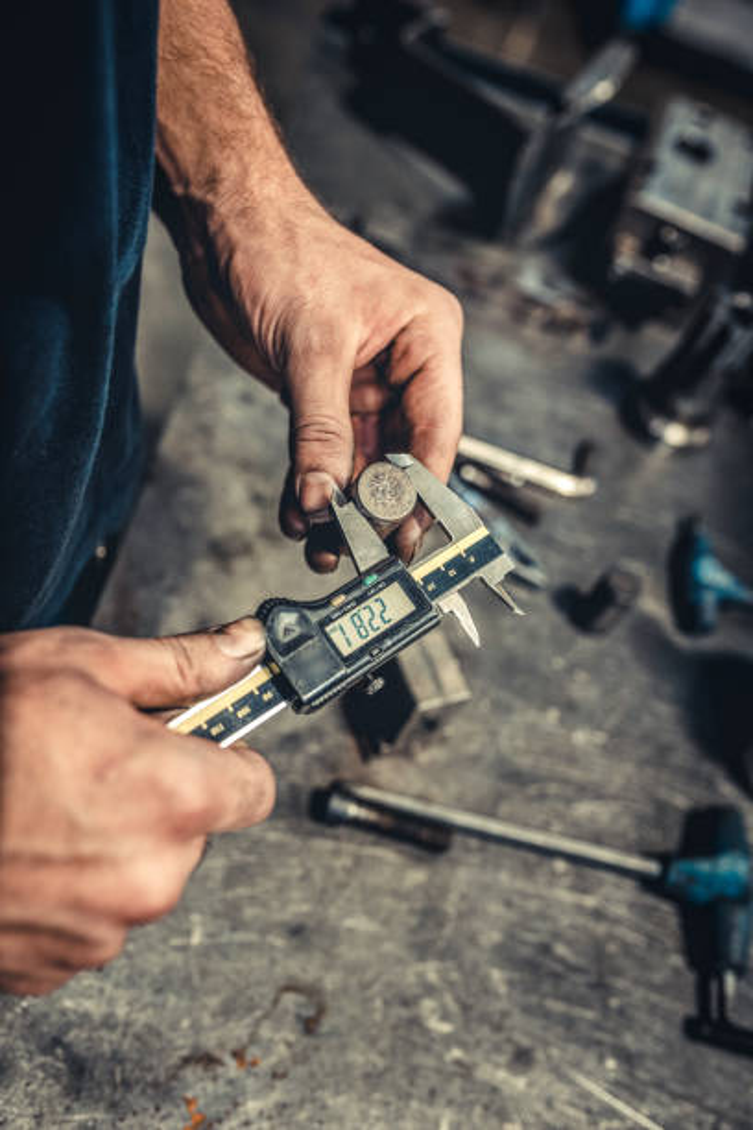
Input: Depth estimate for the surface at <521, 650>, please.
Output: I'd say 375 millimeters.
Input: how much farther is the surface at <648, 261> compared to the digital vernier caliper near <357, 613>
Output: Approximately 229 millimeters.
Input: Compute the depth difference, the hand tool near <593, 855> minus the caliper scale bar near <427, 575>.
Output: The hand tool near <593, 855> is farther by 62 millimeters.
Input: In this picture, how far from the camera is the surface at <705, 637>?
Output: It's about 398 millimeters away.
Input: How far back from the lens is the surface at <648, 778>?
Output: Maybe 353 millimeters.
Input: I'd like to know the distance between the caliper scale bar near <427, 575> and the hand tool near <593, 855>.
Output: Close to 149 millimeters.
